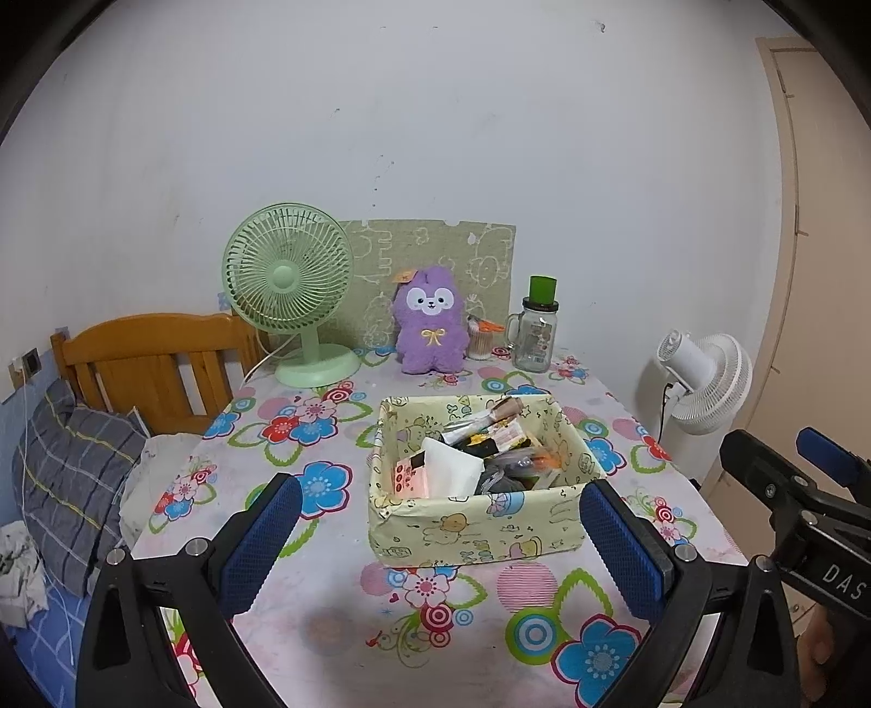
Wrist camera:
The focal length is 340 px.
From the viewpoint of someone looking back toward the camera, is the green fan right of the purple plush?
Yes.
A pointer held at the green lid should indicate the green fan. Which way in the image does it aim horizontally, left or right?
Left.
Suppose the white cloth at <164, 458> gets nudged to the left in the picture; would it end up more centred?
No.
